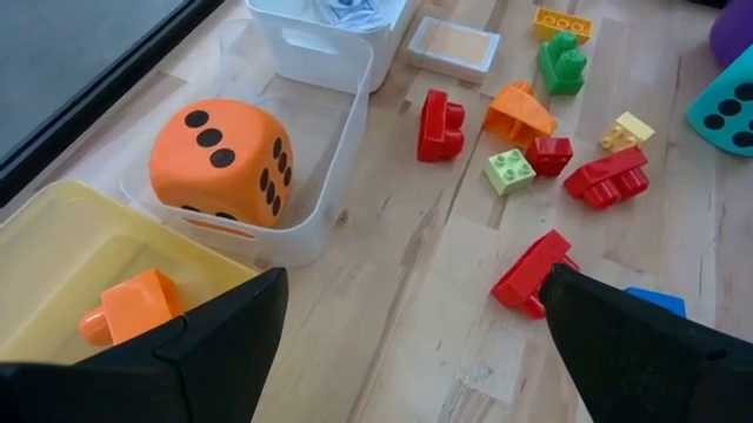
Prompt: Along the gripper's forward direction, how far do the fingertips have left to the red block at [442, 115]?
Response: To be level with the red block at [442, 115], the gripper must still advance 26.5 centimeters.

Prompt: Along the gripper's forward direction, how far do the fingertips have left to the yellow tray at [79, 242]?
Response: To be level with the yellow tray at [79, 242], the gripper must still advance 18.5 centimeters.

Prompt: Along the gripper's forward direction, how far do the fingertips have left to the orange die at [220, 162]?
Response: To be level with the orange die at [220, 162], the gripper must still advance 15.5 centimeters.

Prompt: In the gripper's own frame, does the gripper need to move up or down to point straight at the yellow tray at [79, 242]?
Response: For pointing at the yellow tray at [79, 242], the required vertical shift in the gripper frame is down.

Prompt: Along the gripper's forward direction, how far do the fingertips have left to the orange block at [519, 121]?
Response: To be level with the orange block at [519, 121], the gripper must still advance 26.6 centimeters.

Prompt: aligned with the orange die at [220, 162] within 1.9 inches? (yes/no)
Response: No.

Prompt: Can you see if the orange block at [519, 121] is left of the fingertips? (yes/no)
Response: No.

